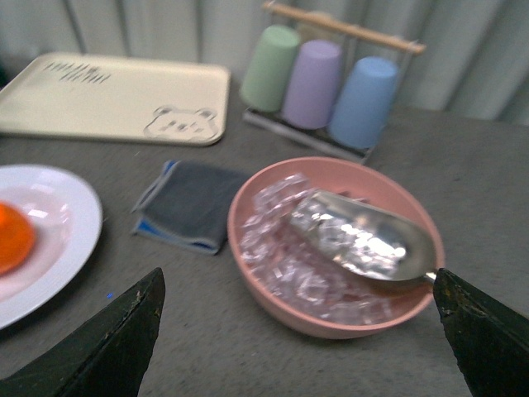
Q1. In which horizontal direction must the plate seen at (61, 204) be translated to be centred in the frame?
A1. Right.

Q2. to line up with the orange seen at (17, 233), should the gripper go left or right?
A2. Left.

